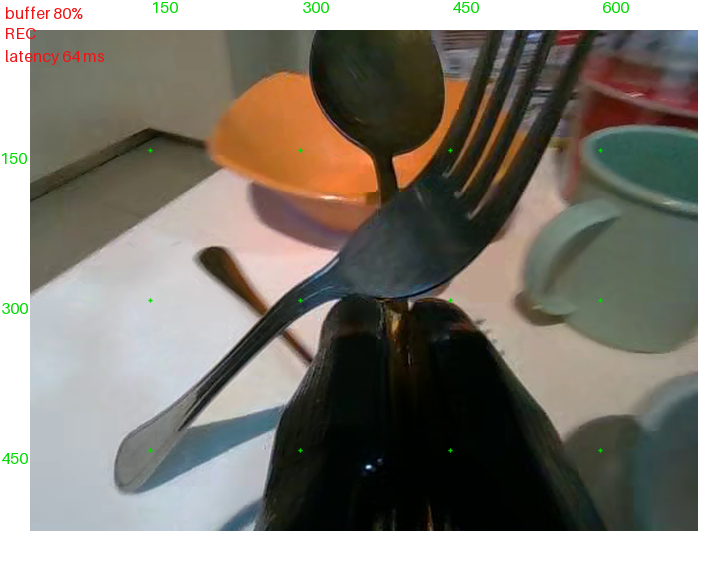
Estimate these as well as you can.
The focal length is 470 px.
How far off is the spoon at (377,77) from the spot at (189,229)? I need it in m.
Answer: My estimate is 0.196 meters.
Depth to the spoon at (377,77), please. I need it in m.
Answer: Its depth is about 0.130 meters.
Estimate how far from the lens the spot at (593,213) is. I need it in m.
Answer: Roughly 0.186 meters.
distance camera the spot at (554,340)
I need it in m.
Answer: About 0.221 meters.
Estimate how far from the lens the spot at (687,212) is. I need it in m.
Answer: Looks like 0.167 meters.
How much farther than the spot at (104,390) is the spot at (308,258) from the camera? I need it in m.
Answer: Roughly 0.075 meters farther from the camera.
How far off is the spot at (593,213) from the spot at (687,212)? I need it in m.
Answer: Straight line: 0.030 meters.
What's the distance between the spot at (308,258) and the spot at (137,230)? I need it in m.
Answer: The distance is about 0.112 meters.
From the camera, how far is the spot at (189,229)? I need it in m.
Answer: It's about 0.289 meters away.
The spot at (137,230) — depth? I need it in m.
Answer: Depth: 0.287 meters.
